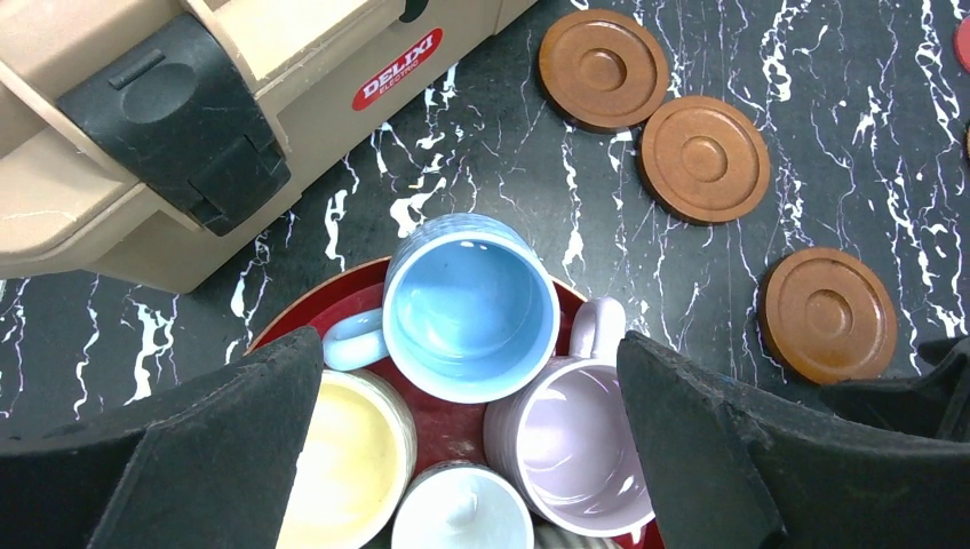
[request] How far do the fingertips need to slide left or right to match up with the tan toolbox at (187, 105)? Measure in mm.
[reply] 93 mm to the left to line up with the tan toolbox at (187, 105).
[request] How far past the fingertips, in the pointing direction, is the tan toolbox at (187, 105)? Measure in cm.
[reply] Around 6.6 cm forward.
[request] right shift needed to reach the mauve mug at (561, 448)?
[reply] Yes
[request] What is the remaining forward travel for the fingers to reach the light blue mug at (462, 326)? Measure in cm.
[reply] Looks like 9.9 cm.
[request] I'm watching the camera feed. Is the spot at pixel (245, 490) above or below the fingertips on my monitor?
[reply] In the image, the spot at pixel (245, 490) is below the fingertips.
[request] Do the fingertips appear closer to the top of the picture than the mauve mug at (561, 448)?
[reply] Yes.
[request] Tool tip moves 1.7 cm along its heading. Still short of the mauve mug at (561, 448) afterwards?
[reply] Yes
